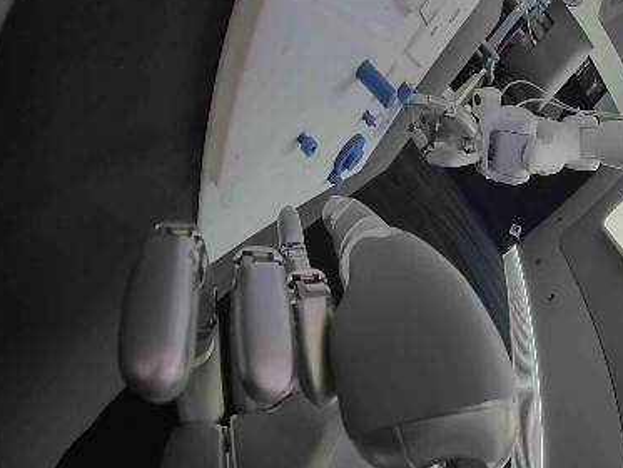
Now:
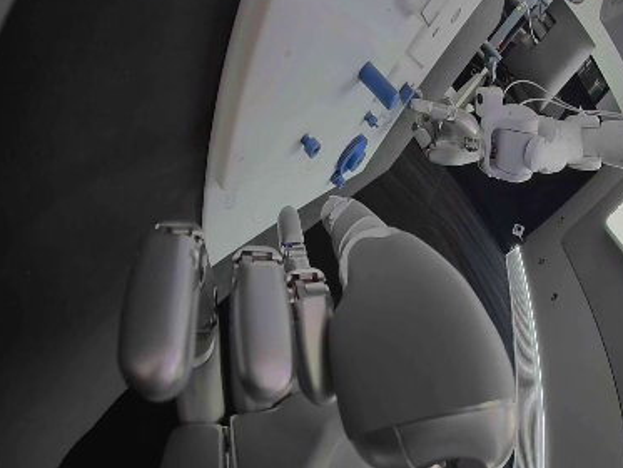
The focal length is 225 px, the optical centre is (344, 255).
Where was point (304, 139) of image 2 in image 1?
[301, 137]
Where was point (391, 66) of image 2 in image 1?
[389, 64]
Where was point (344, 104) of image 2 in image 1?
[342, 103]
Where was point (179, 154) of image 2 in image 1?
[174, 152]
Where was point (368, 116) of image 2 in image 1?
[366, 115]
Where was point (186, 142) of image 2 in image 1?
[181, 140]
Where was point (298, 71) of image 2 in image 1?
[294, 68]
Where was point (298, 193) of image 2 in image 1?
[294, 191]
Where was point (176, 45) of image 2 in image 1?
[171, 42]
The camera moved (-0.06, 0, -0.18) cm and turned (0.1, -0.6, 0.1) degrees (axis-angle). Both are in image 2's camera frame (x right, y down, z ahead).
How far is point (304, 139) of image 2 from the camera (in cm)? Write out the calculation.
In image 1: (301, 137)
Lens distortion: too large to triangulate
Depth by eye ≈ 17.4 cm
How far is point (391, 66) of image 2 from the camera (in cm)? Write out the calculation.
In image 1: (389, 64)
Lens distortion: too large to triangulate
Depth by eye ≈ 22.4 cm
